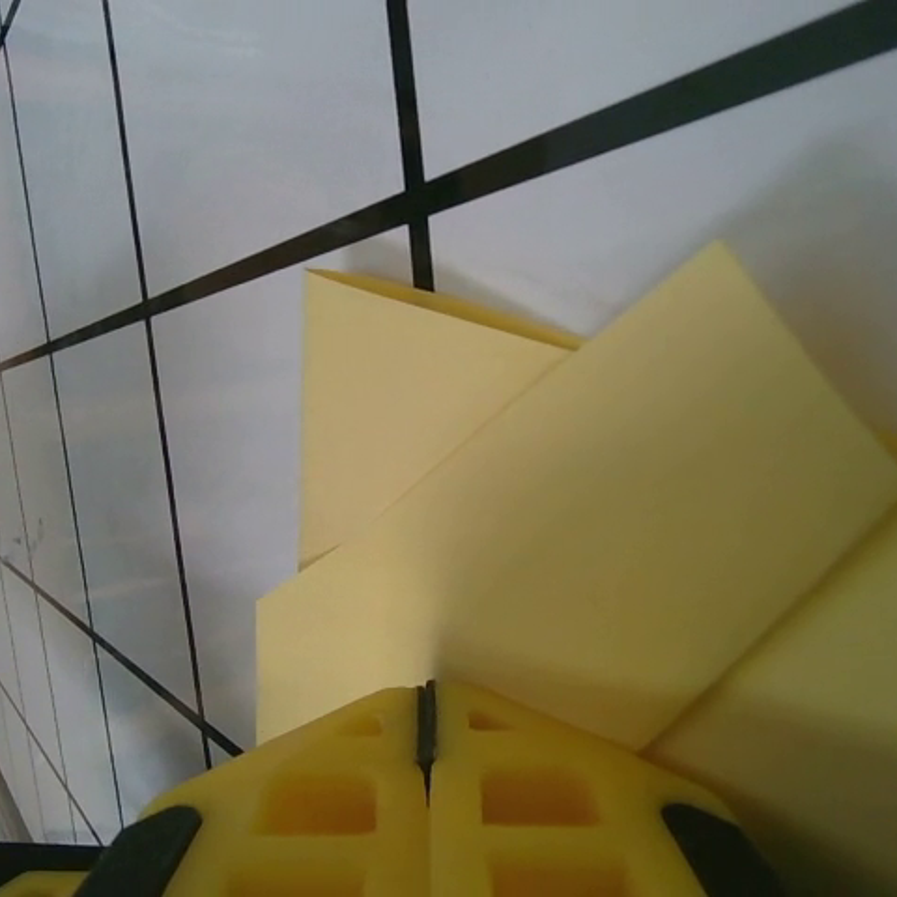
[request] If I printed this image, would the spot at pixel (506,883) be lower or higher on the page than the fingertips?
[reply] Lower
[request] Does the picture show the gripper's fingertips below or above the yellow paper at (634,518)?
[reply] Below
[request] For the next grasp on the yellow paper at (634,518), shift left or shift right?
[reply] Right
